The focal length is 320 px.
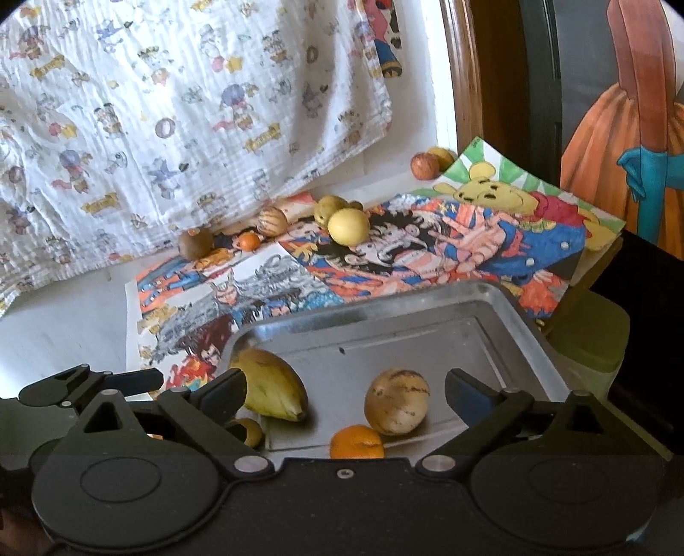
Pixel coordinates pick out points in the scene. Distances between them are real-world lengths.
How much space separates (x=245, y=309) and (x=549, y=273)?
1.206 ft

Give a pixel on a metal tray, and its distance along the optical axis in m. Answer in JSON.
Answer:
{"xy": [492, 334], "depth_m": 0.284}

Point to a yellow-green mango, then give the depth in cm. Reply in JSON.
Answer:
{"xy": [274, 385], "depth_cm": 23.5}

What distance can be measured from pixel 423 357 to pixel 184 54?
55.6 centimetres

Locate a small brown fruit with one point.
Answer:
[250, 430]

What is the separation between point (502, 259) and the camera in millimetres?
369

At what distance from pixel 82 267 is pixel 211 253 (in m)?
0.266

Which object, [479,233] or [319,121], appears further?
[319,121]

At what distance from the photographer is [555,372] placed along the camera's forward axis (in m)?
0.215

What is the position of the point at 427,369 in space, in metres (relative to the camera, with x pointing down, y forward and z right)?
(0.066, 0.271, 0.073)

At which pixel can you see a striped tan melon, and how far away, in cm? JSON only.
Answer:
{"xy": [396, 400], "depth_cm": 20.6}

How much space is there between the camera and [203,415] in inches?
2.85

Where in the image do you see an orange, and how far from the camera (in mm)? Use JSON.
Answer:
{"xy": [356, 443], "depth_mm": 197}

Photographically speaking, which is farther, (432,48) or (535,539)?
(432,48)

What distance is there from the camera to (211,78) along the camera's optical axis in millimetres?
398

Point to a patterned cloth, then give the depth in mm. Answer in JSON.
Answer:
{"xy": [171, 107], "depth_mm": 389}

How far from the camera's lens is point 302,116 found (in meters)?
0.518

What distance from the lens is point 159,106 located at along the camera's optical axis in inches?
14.95

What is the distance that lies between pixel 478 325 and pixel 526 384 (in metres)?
0.085

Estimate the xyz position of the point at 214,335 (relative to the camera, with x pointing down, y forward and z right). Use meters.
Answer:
(0.047, 0.346, -0.150)

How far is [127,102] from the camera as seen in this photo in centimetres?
35.2

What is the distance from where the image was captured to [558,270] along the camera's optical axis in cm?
31.2
